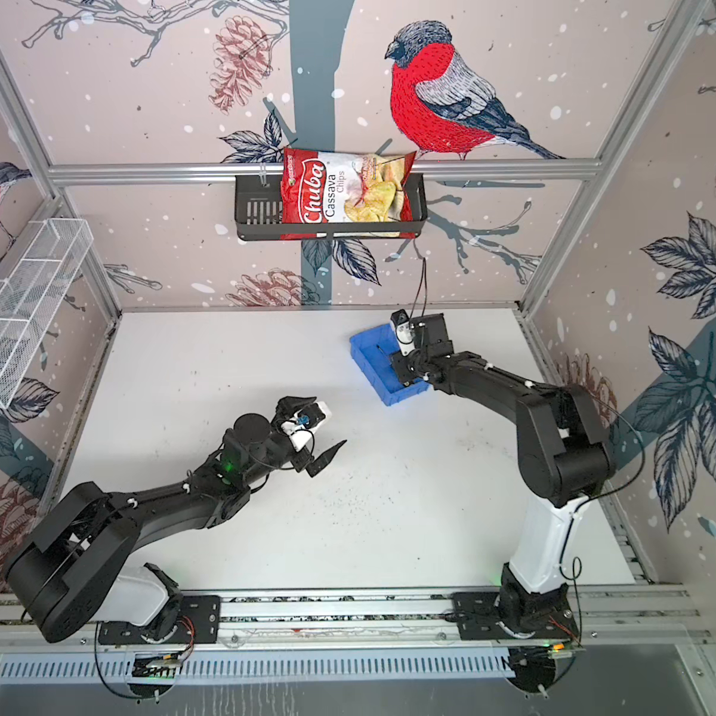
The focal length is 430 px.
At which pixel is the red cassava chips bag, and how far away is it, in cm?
(317, 186), 89.2 cm
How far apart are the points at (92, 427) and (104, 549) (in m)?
0.639
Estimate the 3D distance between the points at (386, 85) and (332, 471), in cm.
78.9
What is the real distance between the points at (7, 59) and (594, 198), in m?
1.232
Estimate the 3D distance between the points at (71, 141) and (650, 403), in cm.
128.2
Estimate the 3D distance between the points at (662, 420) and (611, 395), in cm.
13.9
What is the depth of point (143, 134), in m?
0.908
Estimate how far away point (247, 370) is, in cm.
109.2
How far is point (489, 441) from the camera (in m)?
0.968
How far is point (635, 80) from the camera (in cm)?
82.4
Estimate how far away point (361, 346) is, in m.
1.117
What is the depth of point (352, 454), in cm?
94.7
